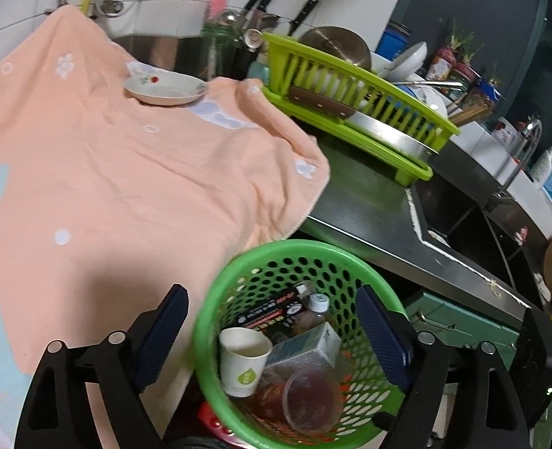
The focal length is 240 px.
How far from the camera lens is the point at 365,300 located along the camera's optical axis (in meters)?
0.102

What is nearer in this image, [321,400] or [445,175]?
[321,400]

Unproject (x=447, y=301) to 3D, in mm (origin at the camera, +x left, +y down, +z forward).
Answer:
(-320, 144, 357)

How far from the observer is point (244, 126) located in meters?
0.417

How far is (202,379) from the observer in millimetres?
177

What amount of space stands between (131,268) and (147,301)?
35 millimetres

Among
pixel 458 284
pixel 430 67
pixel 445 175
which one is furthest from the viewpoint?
pixel 445 175

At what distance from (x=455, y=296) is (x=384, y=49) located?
669 millimetres

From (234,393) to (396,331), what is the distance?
0.285 m

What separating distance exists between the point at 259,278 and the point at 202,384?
0.168 m

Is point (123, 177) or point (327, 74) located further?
point (327, 74)

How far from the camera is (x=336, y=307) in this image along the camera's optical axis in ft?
1.220

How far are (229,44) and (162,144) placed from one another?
1.302 ft

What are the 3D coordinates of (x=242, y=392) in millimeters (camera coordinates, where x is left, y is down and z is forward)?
(44, 223, 267)

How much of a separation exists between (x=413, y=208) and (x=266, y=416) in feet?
1.427

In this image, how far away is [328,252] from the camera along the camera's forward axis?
32.6cm

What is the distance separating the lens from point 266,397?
25.8 centimetres

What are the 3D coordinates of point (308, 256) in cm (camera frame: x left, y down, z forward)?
(-4.4, 4.4, 32.9)

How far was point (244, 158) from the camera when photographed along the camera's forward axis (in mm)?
330

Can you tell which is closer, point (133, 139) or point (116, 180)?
point (116, 180)

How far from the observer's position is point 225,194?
263 millimetres

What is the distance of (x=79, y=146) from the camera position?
0.251 metres

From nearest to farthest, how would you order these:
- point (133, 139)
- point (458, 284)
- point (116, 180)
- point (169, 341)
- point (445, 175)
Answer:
point (169, 341)
point (116, 180)
point (133, 139)
point (458, 284)
point (445, 175)
